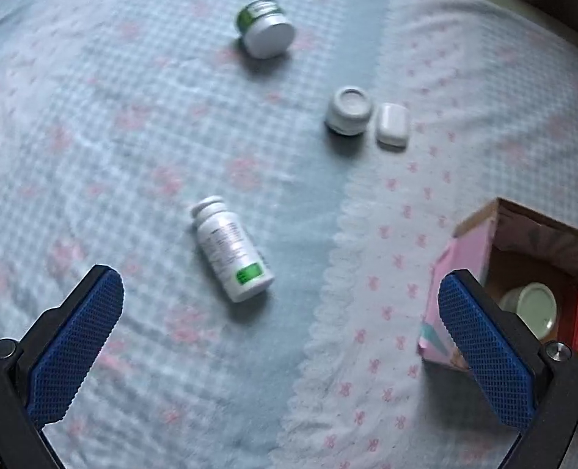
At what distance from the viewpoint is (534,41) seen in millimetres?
536

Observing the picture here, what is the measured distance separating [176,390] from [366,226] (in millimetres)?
278

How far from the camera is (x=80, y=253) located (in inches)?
15.04

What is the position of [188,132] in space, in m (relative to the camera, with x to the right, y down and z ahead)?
(-0.123, -0.122, 0.434)

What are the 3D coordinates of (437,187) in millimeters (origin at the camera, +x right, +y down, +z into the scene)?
(187, -54, 447)

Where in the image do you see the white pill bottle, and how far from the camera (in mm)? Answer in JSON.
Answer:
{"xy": [230, 249], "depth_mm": 362}

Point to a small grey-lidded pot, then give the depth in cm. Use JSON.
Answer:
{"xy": [349, 109], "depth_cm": 41.5}

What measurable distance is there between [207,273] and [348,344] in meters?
0.169

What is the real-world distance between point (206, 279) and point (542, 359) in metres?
0.356

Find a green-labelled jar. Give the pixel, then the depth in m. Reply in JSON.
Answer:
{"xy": [264, 28], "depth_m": 0.417}

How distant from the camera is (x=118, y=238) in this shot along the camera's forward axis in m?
0.393

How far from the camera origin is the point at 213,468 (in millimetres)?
336

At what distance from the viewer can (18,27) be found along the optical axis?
44.9cm

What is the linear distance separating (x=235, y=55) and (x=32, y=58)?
0.333 m

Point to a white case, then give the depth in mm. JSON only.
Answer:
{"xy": [391, 124], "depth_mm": 449}

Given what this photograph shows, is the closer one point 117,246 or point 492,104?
point 117,246

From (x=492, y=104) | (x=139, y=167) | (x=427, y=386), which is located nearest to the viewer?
(x=427, y=386)

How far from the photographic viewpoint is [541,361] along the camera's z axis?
7.0 cm

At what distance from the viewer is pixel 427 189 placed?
1.462 feet

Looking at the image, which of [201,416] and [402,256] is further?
[402,256]

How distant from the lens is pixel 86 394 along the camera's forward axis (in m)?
0.340

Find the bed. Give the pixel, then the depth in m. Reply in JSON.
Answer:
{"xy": [99, 132], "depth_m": 0.423}
